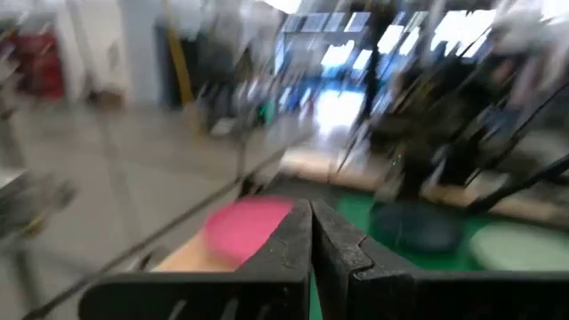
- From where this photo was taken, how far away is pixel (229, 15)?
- Approx. 4.73 meters
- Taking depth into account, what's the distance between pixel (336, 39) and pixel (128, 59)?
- Approx. 3.95 meters
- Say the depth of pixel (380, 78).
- Approx. 1.10 meters
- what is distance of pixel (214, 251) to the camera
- Approx. 0.47 meters
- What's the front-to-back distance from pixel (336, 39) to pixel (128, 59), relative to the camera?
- Approx. 1.02 meters
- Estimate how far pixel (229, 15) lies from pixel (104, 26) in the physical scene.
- Approx. 2.47 meters
